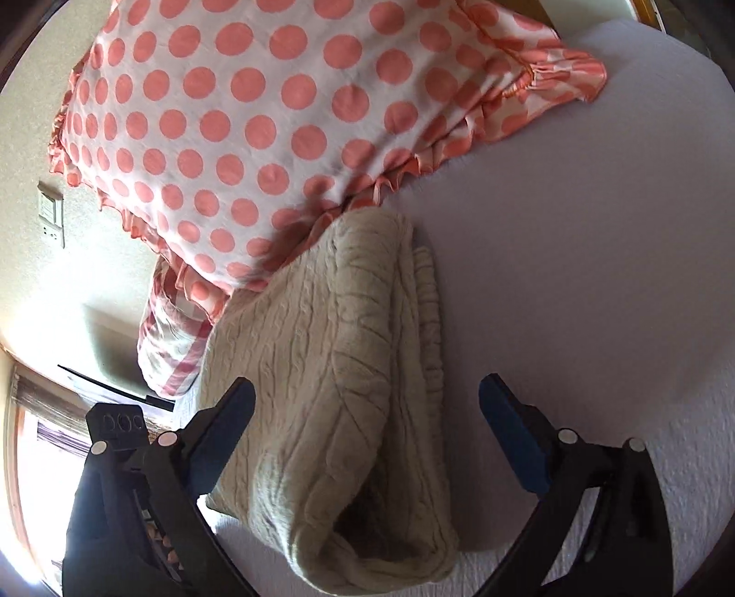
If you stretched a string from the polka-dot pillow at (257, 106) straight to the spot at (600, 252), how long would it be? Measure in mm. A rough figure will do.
Between the polka-dot pillow at (257, 106) and the spot at (600, 252), the distance is 237 mm.
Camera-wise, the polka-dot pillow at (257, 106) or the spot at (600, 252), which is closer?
Of the polka-dot pillow at (257, 106) and the spot at (600, 252), the one in front from the camera's view is the spot at (600, 252).
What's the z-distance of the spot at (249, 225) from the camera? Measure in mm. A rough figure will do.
Seen from the camera, the spot at (249, 225) lies at a depth of 242 mm.
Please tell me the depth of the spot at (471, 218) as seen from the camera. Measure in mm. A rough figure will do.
The distance between the lens and the spot at (471, 218) is 163 mm.
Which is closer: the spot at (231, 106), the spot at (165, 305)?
In the comparison between the spot at (231, 106) and the spot at (165, 305), the closer to the camera is the spot at (231, 106).
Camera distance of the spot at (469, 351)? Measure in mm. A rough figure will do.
The estimated depth of the spot at (469, 351) from the camera is 134 mm.
